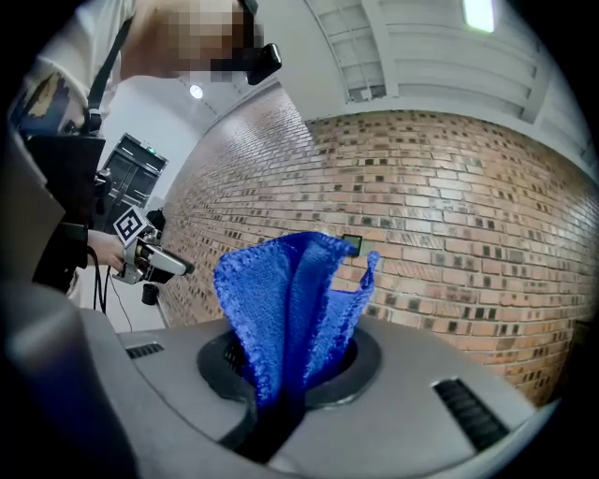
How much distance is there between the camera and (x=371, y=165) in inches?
26.53

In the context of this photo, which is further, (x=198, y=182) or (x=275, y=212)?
(x=198, y=182)

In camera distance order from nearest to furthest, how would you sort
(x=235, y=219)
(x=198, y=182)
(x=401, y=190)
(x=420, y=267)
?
(x=420, y=267) → (x=401, y=190) → (x=235, y=219) → (x=198, y=182)

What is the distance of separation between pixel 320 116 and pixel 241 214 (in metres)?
1.06

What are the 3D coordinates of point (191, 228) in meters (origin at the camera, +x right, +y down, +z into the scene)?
(-1.283, -0.088, 1.429)

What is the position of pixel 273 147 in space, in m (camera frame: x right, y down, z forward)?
(-0.237, -0.800, 1.139)

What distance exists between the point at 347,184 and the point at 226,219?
3.156 feet

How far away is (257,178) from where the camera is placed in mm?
1082

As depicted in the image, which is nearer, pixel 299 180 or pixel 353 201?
pixel 353 201

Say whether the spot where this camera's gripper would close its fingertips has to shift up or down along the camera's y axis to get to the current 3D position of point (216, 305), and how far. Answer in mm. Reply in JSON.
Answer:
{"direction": "down", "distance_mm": 437}

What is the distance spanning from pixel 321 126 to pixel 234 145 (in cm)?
132.3

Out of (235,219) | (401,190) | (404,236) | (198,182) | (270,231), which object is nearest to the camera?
(404,236)

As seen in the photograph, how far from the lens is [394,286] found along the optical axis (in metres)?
0.47

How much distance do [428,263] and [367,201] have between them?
0.38 meters

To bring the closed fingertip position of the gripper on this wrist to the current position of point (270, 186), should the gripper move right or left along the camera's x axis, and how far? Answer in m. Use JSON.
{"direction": "left", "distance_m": 0.202}

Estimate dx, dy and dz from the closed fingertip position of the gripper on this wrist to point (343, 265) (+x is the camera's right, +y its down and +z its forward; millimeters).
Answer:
(194, 74, 489)

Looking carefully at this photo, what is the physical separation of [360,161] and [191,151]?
16.852ft

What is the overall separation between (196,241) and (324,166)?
1.39 meters

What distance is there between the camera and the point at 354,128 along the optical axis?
2.631 ft

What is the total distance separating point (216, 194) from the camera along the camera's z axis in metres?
1.36

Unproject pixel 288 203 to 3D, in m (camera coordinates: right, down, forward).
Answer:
(-0.069, -0.200, 0.846)

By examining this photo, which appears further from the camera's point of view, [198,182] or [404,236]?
[198,182]

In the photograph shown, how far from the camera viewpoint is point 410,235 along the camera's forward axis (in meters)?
0.50

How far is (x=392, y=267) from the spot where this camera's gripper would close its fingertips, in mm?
550

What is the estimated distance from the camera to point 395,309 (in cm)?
44.5

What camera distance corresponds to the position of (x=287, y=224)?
2.626 ft

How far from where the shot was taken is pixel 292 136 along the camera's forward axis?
107.4cm
